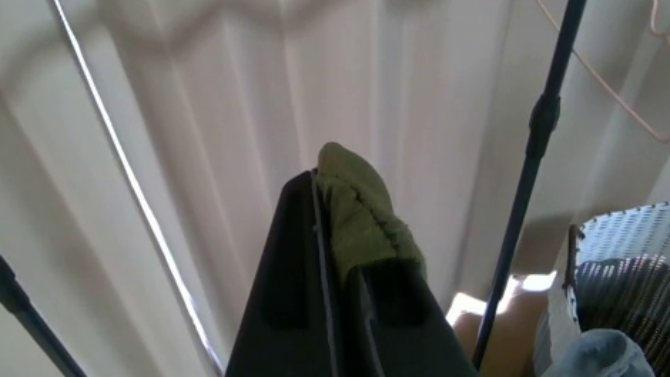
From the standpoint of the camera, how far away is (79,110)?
0.610 metres

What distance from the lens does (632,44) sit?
891 millimetres

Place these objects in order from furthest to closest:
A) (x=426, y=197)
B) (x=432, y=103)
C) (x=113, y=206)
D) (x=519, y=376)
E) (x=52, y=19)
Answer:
(x=519, y=376) → (x=426, y=197) → (x=432, y=103) → (x=113, y=206) → (x=52, y=19)

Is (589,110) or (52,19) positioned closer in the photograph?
(52,19)

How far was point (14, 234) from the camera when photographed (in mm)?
660

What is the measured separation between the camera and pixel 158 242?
0.795m

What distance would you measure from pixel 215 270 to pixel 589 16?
2.654ft

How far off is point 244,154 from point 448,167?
420 mm

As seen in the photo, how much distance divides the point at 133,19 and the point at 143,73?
0.071 meters

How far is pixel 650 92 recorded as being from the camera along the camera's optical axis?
0.979m

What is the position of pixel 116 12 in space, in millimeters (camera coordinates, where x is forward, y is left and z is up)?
(540, 266, 214)

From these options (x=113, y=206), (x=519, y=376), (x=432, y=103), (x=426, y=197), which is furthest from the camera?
(x=519, y=376)

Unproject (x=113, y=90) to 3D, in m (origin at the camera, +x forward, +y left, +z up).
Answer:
(0.598, 0.299, 0.132)

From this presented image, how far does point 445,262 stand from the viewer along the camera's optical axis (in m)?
1.146

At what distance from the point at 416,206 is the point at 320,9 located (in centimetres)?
48.2

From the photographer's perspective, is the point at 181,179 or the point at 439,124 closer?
the point at 181,179

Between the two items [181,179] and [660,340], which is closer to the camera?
[181,179]

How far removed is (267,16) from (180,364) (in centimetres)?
81.0

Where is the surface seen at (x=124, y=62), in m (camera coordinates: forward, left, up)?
(0.578, 0.273, 0.164)

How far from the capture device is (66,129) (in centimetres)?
62.6

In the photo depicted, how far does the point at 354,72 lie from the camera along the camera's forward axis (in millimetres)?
734

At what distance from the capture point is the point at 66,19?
52.8 centimetres

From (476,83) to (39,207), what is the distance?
29.73 inches
